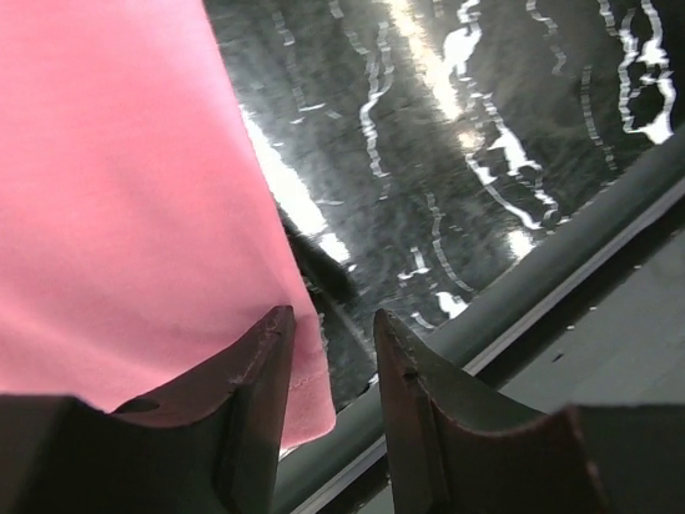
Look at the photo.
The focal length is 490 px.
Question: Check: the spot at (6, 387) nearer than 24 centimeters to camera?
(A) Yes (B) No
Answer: (A)

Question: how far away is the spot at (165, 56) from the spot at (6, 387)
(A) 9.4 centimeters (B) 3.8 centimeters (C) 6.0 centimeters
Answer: (A)

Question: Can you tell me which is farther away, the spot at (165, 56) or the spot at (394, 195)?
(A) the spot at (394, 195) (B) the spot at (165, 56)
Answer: (A)

